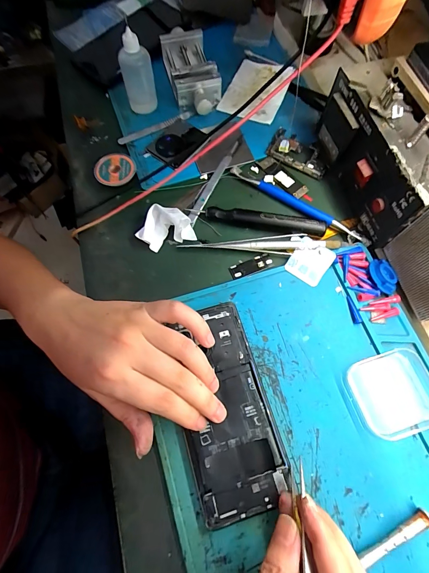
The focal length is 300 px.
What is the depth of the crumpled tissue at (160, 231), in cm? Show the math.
Opposite edges: (135, 236), (196, 236)
Physical span across the view ≈ 6.3 cm
Span in pixels = 196 - 135 = 61 px
Distance = focal length * physical span / span in pixels = 300 * 6.3 / 61 = 31.0 cm
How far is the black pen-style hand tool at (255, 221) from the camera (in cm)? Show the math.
Opposite edges: (199, 213), (326, 230)
Physical span across the view ≈ 13.4 cm
Span in pixels = sqrt((326 - 199)^2 + (230 - 213)^2) = 128 px
Distance = focal length * physical span / span in pixels = 300 * 13.4 / 128 = 31.4 cm
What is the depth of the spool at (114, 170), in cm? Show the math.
Opposite edges: (93, 170), (136, 170)
Physical span across the view ≈ 4.8 cm
Span in pixels = 136 - 93 = 43 px
Distance = focal length * physical span / span in pixels = 300 * 4.8 / 43 = 33.5 cm
